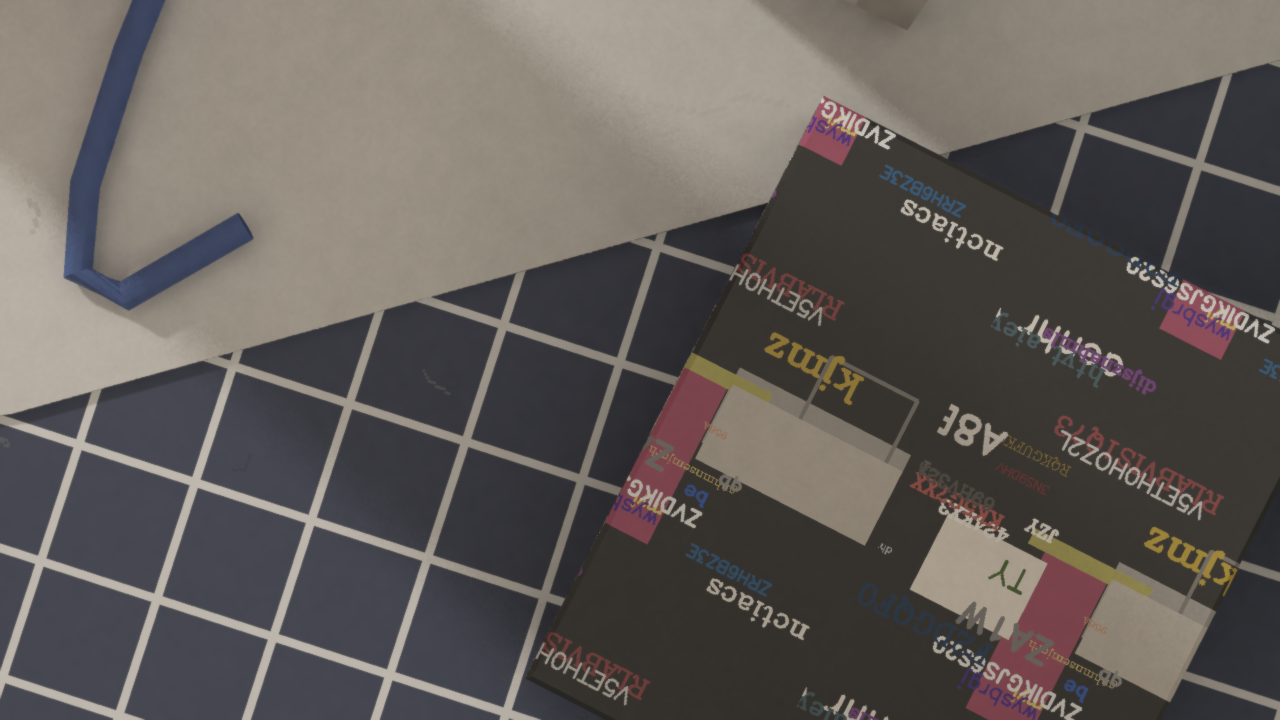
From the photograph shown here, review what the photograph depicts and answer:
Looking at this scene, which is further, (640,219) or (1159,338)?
(640,219)

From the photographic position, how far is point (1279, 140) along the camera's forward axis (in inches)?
15.30

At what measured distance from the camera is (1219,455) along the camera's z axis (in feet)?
1.178

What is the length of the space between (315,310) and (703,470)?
67mm

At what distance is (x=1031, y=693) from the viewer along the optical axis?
359 mm

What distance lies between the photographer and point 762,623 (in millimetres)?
359

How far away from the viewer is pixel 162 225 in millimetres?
388

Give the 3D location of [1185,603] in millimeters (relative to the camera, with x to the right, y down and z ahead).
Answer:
(74, 33, 359)

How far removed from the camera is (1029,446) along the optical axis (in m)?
0.359

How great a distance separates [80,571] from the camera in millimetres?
388

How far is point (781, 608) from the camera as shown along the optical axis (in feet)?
1.178

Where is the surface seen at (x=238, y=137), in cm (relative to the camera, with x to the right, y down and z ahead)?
(-5.9, -3.3, 38.8)

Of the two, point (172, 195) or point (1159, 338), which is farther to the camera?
point (172, 195)

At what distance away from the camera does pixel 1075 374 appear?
359 mm

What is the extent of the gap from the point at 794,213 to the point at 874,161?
0.013 metres

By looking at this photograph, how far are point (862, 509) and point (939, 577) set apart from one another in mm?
14

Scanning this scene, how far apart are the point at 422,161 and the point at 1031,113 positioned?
0.293 ft

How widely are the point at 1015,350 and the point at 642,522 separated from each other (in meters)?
0.056

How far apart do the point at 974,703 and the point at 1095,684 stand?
0.65 inches

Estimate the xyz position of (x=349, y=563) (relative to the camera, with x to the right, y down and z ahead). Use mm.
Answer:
(-43, 30, 388)
